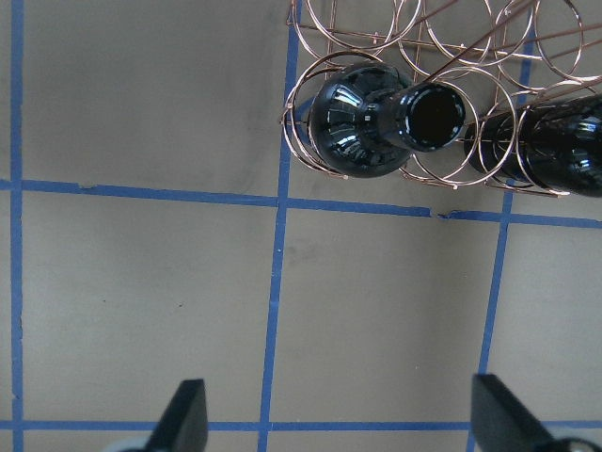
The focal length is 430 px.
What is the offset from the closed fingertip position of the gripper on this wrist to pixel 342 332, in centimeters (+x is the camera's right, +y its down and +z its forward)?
(2.7, 5.5, 29.8)

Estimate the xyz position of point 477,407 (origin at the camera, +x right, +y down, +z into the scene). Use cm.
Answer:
(5.5, 6.0, 14.1)

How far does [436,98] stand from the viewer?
176 mm

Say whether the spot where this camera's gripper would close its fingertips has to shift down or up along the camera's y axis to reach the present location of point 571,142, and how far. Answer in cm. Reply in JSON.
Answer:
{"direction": "up", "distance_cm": 11.5}

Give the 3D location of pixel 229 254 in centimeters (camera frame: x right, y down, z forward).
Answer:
(-7.7, 3.1, 43.1)

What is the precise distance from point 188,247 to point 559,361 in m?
0.432

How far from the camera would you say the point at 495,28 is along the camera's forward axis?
42.6cm

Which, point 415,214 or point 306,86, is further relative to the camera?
point 415,214

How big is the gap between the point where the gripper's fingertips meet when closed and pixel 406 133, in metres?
0.104

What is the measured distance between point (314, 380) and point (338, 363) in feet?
0.101

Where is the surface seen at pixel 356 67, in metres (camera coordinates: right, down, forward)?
(0.030, -0.095, 0.266)

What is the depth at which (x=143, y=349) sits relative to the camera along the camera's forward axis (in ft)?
1.427

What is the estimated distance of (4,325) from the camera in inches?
16.32

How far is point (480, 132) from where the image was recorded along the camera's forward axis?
40.1cm

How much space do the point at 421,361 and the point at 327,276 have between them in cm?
14.4

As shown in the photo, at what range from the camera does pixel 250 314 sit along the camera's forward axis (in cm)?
44.3

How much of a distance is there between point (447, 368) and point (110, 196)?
15.49 inches

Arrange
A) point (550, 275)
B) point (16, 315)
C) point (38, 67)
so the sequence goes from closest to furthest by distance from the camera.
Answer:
point (38, 67), point (16, 315), point (550, 275)

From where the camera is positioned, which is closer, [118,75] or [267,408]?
[118,75]

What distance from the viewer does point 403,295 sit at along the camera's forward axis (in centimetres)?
46.0

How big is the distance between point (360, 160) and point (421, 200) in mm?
204

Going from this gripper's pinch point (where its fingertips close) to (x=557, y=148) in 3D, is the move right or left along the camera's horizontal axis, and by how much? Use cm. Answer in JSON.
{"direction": "right", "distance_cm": 16.4}

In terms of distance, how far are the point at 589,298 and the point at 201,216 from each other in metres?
0.436

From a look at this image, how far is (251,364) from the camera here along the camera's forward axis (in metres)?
0.451

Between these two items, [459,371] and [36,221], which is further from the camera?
[459,371]

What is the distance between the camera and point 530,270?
0.474 meters

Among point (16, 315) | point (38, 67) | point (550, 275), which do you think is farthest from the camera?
point (550, 275)
